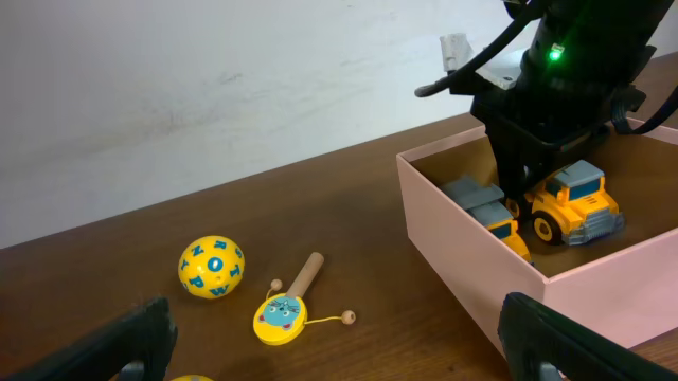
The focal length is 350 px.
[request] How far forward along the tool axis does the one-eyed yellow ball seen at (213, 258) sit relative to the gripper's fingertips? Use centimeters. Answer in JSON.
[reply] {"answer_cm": 20}
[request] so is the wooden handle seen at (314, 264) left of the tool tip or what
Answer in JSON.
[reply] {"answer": true}
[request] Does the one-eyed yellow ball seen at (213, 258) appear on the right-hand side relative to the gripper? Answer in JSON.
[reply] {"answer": false}
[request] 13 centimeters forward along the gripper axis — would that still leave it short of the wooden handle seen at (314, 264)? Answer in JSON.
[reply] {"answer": true}
